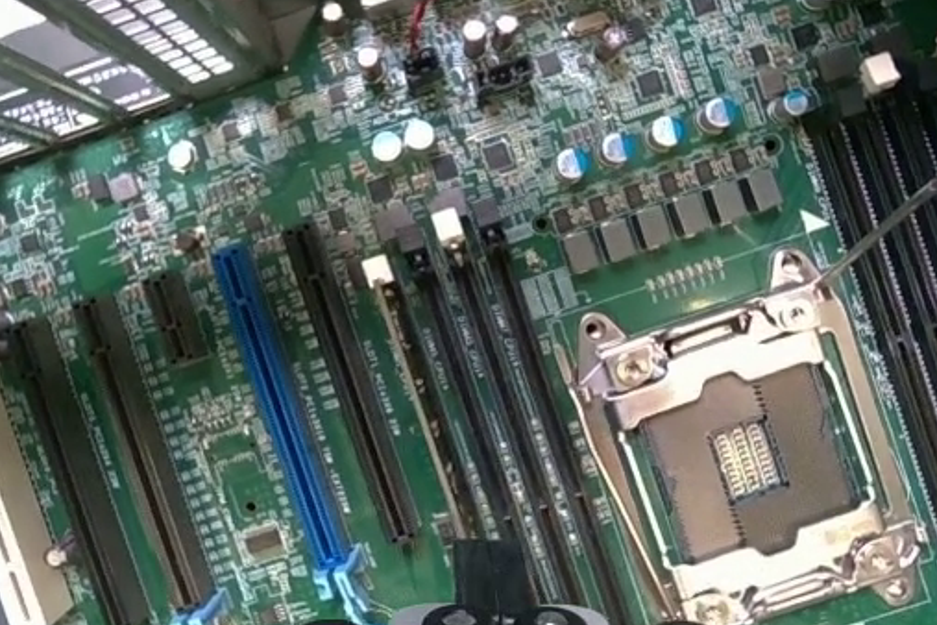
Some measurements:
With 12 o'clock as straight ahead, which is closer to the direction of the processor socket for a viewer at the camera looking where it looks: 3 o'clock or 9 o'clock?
3 o'clock
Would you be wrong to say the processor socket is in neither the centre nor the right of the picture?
yes
